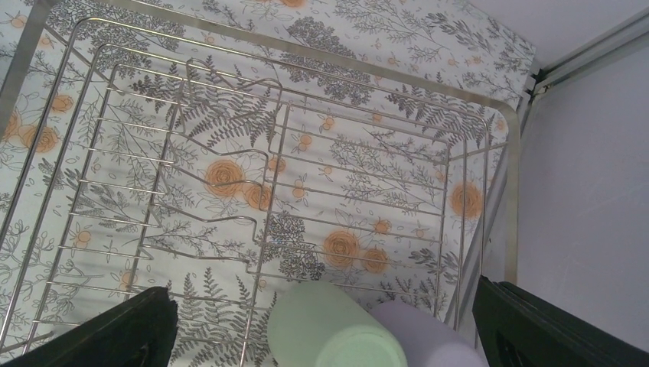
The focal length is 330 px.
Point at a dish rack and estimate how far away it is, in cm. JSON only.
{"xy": [294, 219], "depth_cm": 35.6}
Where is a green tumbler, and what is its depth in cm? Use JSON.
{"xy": [325, 334], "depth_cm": 19.9}
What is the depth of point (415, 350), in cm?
24.0
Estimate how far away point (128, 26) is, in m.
0.344
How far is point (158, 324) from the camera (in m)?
0.087
